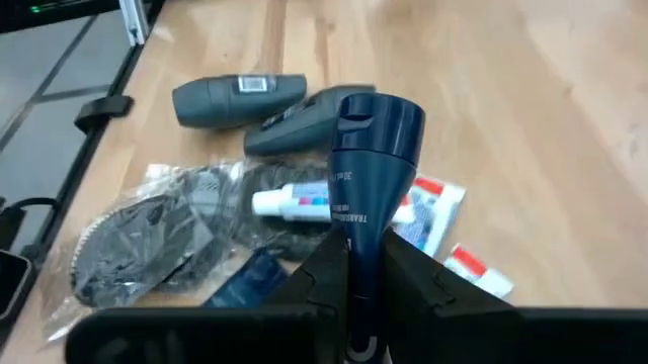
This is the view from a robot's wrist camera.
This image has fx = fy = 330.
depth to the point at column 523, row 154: 9.1 in
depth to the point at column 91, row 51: 16.7 in
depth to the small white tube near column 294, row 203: 8.2 in
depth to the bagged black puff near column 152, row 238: 8.6 in
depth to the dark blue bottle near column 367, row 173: 3.7 in
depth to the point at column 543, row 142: 9.2 in
